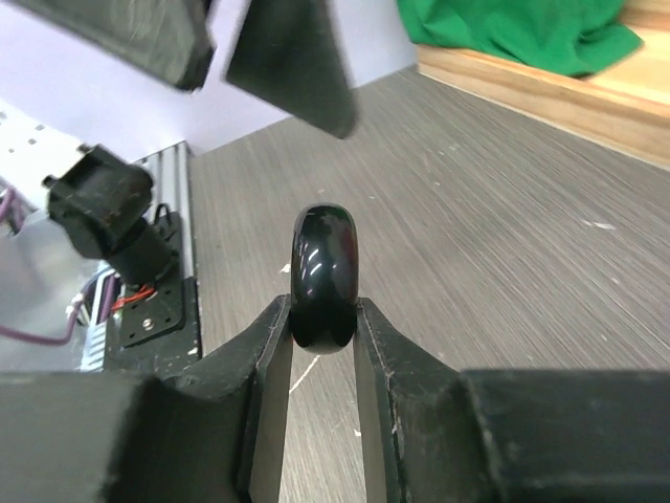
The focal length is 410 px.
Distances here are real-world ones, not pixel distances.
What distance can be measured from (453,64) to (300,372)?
0.45 metres

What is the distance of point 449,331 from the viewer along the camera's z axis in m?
0.33

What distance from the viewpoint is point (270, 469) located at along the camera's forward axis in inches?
3.65

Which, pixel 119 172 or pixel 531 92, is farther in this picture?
pixel 531 92

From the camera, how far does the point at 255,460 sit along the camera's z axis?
76mm

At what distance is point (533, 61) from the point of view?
1.716ft

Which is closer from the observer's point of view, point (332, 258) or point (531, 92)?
point (332, 258)

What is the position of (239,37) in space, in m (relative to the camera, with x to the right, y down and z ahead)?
(-0.040, -0.098, 0.183)

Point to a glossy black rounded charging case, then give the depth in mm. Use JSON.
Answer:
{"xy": [324, 262], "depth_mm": 120}

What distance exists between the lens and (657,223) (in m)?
0.34

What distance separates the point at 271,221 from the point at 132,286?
0.17m

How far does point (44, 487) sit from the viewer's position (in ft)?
0.09

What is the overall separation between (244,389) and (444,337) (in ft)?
0.92

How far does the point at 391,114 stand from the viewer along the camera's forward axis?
0.57m

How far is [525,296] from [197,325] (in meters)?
0.30

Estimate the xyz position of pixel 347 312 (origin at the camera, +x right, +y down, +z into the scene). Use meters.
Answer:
(0.005, 0.016, 0.120)

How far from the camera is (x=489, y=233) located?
1.255 ft

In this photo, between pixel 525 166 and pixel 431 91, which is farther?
pixel 431 91
